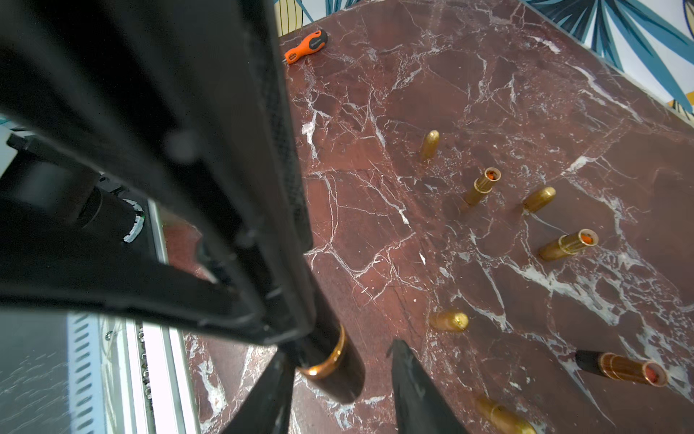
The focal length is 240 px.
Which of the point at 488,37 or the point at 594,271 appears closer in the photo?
the point at 594,271

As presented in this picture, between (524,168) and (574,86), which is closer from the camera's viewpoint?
(524,168)

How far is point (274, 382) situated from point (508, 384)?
0.28 meters

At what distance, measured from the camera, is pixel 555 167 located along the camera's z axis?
32.6 cm

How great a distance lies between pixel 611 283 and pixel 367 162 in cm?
31.0

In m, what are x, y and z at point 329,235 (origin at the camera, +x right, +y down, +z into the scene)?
(-0.016, 0.026, 0.321)

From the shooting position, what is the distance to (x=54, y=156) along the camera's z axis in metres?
0.23

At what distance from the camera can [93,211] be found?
28.2cm

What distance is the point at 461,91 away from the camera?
0.39 m

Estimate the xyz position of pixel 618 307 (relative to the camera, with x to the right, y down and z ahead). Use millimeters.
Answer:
(298, 94, 261)

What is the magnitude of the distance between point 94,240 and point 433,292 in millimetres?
297

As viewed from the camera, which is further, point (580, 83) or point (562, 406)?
point (580, 83)

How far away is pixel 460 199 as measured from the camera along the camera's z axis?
322mm

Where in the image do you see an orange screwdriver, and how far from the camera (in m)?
(305,45), 0.432 m

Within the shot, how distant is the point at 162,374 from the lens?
0.915ft

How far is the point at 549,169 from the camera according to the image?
32.6cm

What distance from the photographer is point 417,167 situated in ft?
1.13

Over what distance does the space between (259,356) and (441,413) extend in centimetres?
26.6
